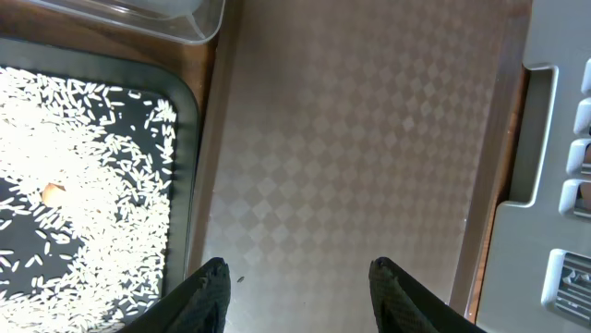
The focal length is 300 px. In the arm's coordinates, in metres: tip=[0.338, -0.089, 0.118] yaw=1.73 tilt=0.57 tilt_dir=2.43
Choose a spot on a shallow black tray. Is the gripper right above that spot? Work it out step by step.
Shallow black tray: pixel (28, 55)
Going straight down, the gripper lands at: (216, 198)
Error right in the image ~ -0.096 m
Error up in the image ~ 0.083 m
Image right, in the arm's axes = (cos(yaw), sin(yaw)) = (cos(1.73), sin(1.73)) = (-0.159, 0.987)
Image up, in the arm's axes = (-sin(yaw), cos(yaw)) = (-0.987, -0.159)
Move = error right * image right + error up * image up = -0.096 * (-0.159, 0.987) + 0.083 * (-0.987, -0.159) = (-0.067, -0.108) m
New position = tip + move = (0.338, -0.089) + (-0.067, -0.108) = (0.271, -0.197) m
Length of the move = sqrt((-0.067)**2 + (-0.108)**2) = 0.127 m
Lined up (within 0.02 m)? 0.127 >= 0.02, so no
